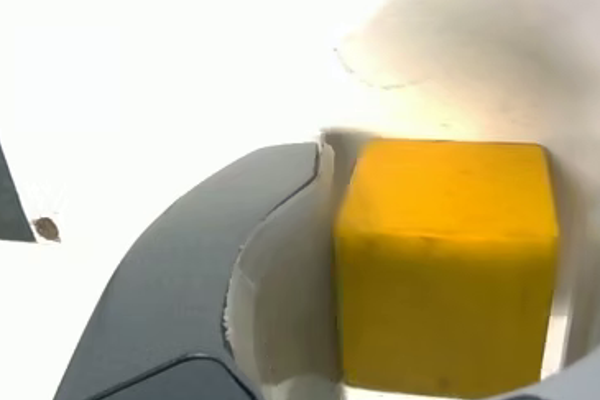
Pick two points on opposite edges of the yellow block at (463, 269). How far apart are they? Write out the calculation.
True size ~ 4.0 cm
Endpoints: (334, 264), (556, 273)
Size in the image = sqrt((556 - 334)**2 + (273 - 264)**2) = 222 px
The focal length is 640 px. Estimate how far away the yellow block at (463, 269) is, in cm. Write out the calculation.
Depth = focal length * true size / size in the image = 640 * 4.0 / 222 = 11.5 cm
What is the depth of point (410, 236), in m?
0.116
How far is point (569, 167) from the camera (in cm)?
14.3
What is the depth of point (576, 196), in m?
0.146
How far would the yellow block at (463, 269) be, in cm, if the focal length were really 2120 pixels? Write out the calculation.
Depth = focal length * true size / size in the image = 2120 * 4.0 / 222 = 38.2 cm
